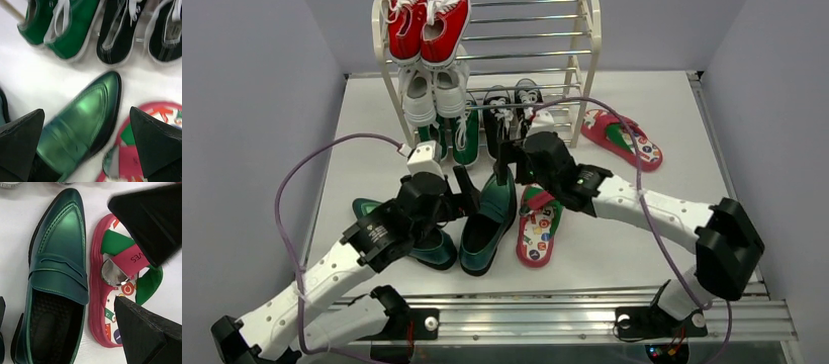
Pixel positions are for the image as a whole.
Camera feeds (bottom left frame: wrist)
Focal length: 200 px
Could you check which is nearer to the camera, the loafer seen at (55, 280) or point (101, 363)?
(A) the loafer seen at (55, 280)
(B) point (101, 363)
(A) the loafer seen at (55, 280)
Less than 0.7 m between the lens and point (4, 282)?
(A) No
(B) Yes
(B) Yes
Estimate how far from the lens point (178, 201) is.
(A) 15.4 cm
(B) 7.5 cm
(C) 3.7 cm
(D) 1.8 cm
(A) 15.4 cm
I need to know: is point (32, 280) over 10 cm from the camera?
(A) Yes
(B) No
(A) Yes
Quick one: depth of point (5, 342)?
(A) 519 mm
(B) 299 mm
(B) 299 mm
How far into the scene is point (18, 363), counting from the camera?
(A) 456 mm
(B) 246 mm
(B) 246 mm
